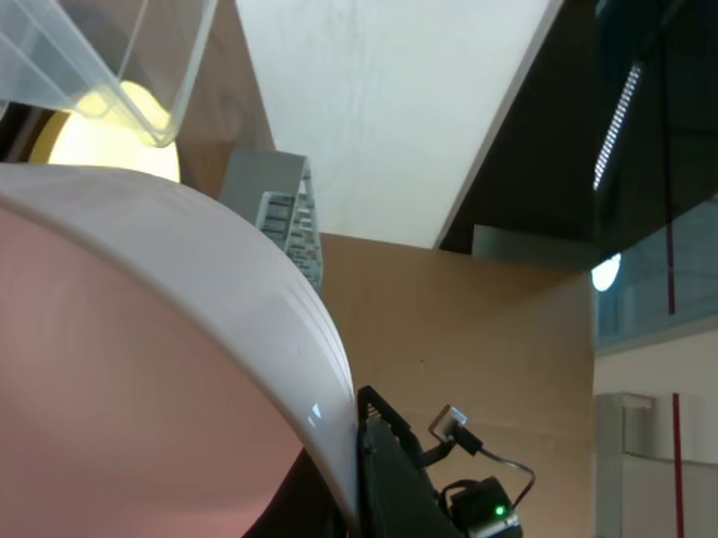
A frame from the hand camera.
**Question:** how far between the point at (555, 487) and the point at (527, 363)
Report lengths in cm.
**Answer:** 27.9

**Question:** What distance is the point at (684, 402) from the camera at, in cm?
**Answer:** 253.8

**Question:** Compute the norm of the vector from the point at (652, 251) to the point at (225, 126). Report lengths in cm.
**Answer:** 253.9

